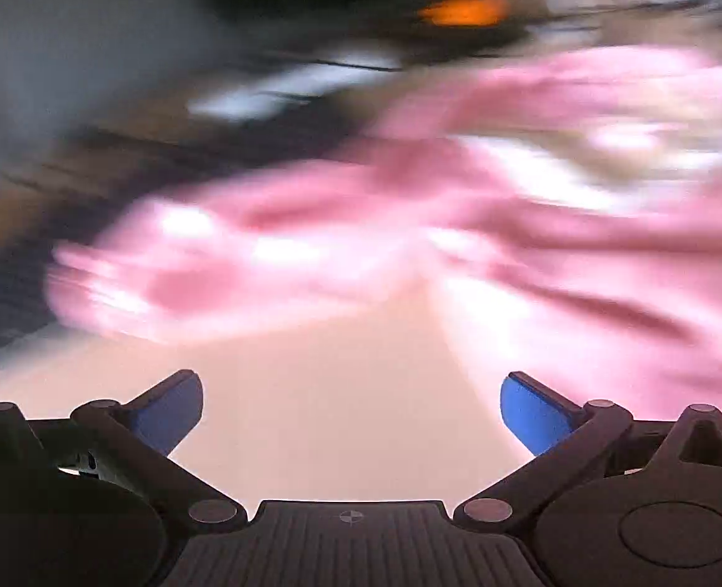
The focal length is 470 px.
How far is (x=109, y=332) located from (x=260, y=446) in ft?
0.555

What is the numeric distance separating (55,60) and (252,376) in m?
0.291

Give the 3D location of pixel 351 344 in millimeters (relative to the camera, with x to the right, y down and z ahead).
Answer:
(-6, 32, 288)

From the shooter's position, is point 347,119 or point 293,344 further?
point 347,119

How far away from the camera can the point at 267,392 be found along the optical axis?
0.919 feet

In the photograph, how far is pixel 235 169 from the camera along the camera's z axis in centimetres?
34.7

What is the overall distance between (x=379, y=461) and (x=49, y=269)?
31.3 cm

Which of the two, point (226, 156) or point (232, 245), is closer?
point (232, 245)

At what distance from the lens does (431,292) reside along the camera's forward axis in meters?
0.297

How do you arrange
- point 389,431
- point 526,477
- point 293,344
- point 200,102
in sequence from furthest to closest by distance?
point 200,102
point 293,344
point 389,431
point 526,477

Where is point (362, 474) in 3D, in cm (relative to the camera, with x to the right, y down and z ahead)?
(0.1, 9.7, 23.8)

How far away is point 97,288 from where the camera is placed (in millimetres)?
325

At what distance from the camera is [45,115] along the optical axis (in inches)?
11.96

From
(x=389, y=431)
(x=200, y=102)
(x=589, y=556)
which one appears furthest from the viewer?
(x=200, y=102)

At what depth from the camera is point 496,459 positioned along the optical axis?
0.737ft

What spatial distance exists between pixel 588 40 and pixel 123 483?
579mm

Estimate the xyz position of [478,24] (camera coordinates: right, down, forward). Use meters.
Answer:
(0.121, -0.270, 0.404)

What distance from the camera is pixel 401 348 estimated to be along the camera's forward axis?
27.8 centimetres

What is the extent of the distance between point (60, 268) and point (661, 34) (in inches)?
27.58

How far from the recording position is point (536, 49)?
1.413 feet

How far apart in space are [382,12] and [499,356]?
267mm

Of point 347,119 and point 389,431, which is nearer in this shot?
point 389,431

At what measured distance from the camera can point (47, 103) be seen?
29.7cm
